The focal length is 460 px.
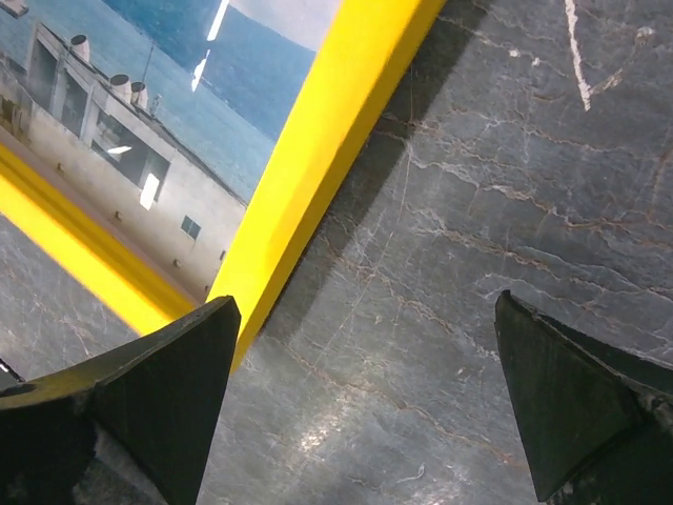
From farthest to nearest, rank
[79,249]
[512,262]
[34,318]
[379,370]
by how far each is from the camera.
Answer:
1. [34,318]
2. [79,249]
3. [379,370]
4. [512,262]

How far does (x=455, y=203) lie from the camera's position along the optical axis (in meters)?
0.160

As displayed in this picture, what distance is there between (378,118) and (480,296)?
76 mm

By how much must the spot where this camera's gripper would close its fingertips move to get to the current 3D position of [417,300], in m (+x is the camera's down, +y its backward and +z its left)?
(0.002, -0.032, -0.023)

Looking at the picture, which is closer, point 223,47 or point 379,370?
point 223,47

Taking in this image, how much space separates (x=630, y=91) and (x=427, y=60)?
0.203ft

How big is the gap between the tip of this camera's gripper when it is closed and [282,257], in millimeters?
40

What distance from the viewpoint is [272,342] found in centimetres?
22.6

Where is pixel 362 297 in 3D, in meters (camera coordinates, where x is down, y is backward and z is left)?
(0.019, -0.192, -0.011)

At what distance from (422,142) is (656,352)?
0.354 ft

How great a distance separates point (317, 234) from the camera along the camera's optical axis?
19.1 centimetres

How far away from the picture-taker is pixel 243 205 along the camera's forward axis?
0.643 feet

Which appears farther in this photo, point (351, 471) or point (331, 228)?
point (351, 471)

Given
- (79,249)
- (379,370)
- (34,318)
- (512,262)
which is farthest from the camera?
(34,318)

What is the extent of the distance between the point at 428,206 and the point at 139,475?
120mm

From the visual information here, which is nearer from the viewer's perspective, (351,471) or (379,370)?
(379,370)

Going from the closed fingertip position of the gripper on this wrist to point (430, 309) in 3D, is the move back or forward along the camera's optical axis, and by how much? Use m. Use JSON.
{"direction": "forward", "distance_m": 0.031}

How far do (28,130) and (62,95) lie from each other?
37 mm

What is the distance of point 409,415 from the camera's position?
0.668 feet

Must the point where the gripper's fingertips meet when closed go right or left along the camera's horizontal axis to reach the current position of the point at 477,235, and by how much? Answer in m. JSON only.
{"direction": "right", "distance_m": 0.041}

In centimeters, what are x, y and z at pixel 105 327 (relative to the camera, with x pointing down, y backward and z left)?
(4.6, -28.5, 13.9)

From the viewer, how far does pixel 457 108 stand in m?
0.149

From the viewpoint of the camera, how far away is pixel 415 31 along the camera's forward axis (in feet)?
0.438

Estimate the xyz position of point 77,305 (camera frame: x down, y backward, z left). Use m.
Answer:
(0.033, -0.290, 0.159)

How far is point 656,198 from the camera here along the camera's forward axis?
0.131 meters

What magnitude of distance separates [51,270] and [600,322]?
0.982 ft

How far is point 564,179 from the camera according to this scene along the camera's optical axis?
0.141 metres
